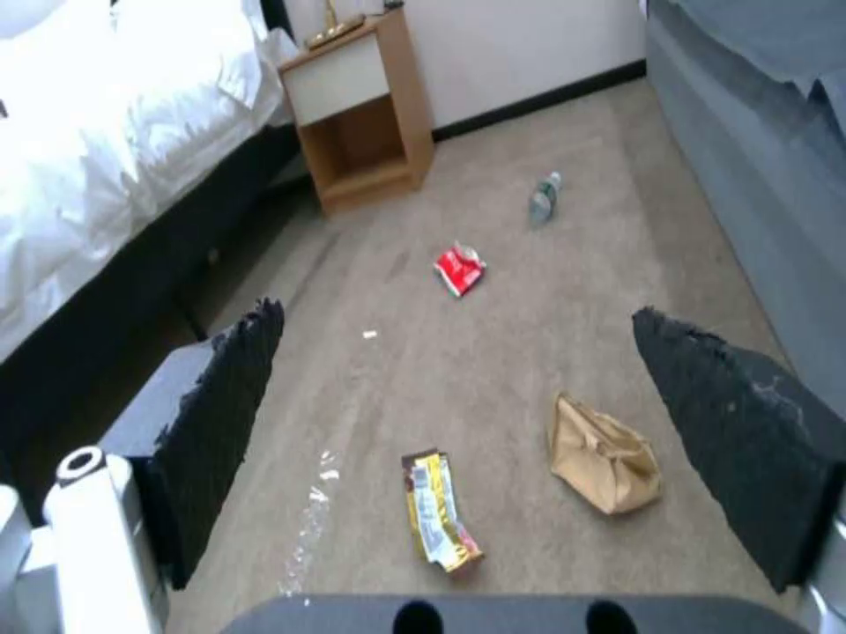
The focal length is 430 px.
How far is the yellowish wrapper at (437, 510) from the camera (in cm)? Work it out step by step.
Real size: about 7.1 cm
Endpoints: (410, 520), (455, 504)
Size in pixels = sqrt((455 - 410)^2 + (520 - 504)^2) = 48 px
Distance from the camera = focal length * real size / size in pixels = 430 * 7.1 / 48 = 63.6 cm
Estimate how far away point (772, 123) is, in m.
0.549
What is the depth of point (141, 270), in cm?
105.0
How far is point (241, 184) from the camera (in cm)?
142.3
